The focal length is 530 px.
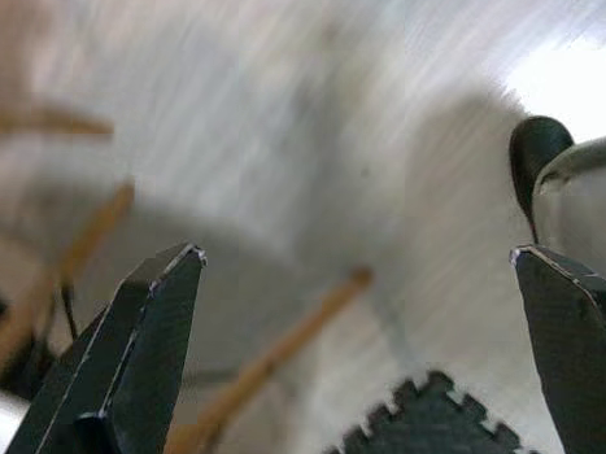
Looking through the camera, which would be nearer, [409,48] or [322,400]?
[409,48]

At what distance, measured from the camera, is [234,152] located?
69.2 cm

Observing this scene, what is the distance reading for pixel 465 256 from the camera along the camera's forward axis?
0.630 m

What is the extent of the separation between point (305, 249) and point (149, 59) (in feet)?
1.060

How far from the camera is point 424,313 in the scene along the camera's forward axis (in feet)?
2.201

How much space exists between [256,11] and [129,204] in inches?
13.25

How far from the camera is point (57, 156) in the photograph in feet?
2.682

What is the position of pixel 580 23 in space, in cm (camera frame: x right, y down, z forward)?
(28.8, -21.1, 52.3)

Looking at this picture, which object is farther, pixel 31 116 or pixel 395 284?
pixel 31 116

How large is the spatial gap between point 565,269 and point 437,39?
1.736ft

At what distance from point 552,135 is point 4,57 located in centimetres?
78.0

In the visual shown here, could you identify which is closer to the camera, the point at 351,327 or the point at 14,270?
the point at 351,327

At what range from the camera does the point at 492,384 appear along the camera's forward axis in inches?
26.20

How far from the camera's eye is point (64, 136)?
2.625 ft

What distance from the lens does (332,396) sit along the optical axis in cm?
77.0

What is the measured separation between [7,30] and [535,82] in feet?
2.440

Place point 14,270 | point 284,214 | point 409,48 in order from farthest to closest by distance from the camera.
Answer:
point 14,270 > point 284,214 > point 409,48

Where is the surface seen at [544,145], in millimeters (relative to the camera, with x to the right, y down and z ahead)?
(255, -86, 543)

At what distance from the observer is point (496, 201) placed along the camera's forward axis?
600 mm

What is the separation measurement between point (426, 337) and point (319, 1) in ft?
1.420

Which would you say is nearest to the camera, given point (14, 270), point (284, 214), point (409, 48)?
point (409, 48)

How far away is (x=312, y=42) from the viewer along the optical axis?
1.997 ft

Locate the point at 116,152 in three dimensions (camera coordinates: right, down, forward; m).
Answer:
(-0.268, -0.108, 0.765)
